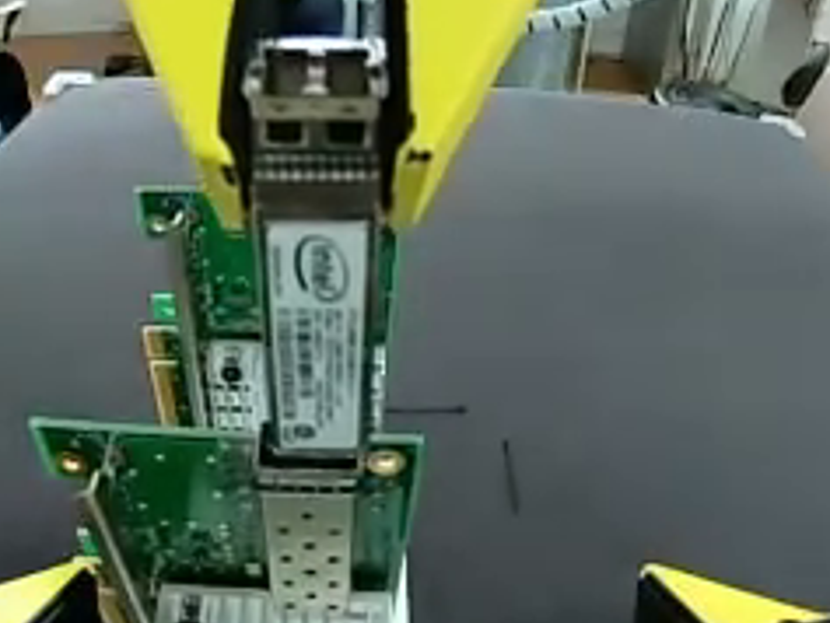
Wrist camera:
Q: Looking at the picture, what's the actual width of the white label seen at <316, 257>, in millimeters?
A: 13
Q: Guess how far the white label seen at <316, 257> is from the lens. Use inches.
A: 3.9
